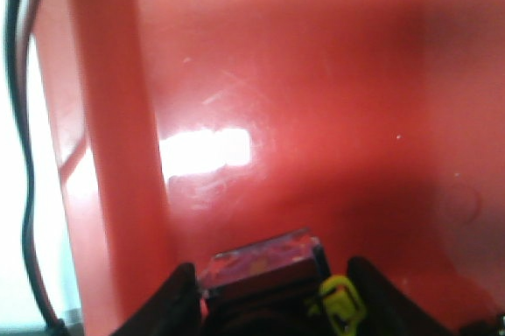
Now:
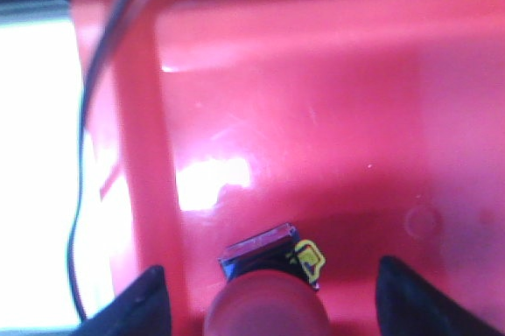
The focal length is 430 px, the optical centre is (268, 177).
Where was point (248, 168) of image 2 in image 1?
[248, 140]
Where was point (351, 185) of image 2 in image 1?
[375, 161]
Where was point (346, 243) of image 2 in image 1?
[367, 231]
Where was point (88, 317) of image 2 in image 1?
[58, 317]
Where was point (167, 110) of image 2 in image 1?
[147, 67]
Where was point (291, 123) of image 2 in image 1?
[302, 84]
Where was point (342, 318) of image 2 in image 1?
hidden
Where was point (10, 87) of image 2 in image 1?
out of view
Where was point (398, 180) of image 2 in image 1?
[433, 155]
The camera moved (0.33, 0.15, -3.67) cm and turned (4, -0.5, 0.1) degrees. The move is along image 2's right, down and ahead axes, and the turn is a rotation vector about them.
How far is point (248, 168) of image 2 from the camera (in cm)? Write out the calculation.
Match in image 1: (248, 140)
Lens distortion: small
With the camera's turn undone = (248, 140) rotated by (-4, 0.5, -0.1) degrees = (252, 170)
Shift in x = 252 - 248 = 4 px, too small to triangulate
Depth by eye ≈ 19.9 cm
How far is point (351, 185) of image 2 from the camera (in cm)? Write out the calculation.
Match in image 1: (375, 161)
Lens distortion: small
With the camera's turn undone = (375, 161) rotated by (-4, 0.5, -0.1) degrees = (379, 191)
Shift in x = 379 - 351 = 28 px
Pixels from centre = 379 - 268 = 111 px
Depth = (focal length × move right - pixels from centre × move ahead) / shift = (430 × 0.33 - 111 × (-3.67)) / 28 = (141.9 - (-407.37)) / 28 = 549.27 / 28 = 19.6 cm
